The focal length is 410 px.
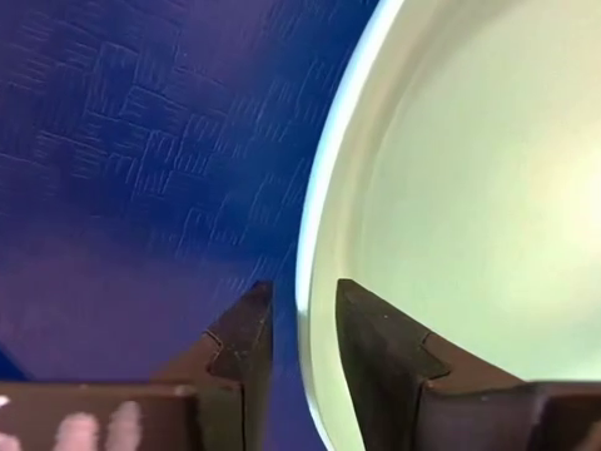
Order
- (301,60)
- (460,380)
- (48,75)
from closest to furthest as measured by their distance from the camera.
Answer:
(460,380)
(48,75)
(301,60)

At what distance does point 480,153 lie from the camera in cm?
13.0

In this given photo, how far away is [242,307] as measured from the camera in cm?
8.5

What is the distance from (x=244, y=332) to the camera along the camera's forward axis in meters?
0.072

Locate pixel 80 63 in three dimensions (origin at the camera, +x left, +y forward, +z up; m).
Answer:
(0.052, 0.092, 0.038)

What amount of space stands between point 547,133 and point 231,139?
101mm

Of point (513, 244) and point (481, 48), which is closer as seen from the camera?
point (481, 48)

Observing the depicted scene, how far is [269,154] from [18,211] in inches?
2.71

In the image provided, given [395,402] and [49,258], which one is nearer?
[395,402]

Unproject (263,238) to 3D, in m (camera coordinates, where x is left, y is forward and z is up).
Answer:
(0.012, 0.130, -0.004)

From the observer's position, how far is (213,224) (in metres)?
0.121

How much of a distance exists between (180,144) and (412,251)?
0.079 meters

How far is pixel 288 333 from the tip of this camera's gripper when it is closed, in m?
0.044

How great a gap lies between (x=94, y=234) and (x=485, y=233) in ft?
0.404

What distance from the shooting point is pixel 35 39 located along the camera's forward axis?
0.285ft

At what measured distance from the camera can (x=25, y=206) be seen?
9.8 centimetres

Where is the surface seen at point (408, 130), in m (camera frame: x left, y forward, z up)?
(-0.031, 0.121, 0.027)

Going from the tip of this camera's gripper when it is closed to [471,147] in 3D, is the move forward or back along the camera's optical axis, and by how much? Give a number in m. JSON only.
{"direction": "forward", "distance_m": 0.019}

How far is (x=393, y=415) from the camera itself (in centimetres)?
6.9

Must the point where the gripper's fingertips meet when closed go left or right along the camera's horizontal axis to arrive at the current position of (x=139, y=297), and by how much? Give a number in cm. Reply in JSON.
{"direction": "left", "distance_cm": 5.1}

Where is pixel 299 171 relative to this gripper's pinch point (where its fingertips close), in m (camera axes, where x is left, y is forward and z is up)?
(0.003, 0.017, 0.037)

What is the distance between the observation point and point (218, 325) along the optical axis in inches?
2.98

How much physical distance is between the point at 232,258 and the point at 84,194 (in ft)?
0.154

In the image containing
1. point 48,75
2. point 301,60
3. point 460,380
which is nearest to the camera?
point 460,380

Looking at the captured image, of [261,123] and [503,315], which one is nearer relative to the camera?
[261,123]

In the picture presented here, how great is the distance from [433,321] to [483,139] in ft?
0.204

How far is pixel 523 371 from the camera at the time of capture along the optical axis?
161 mm
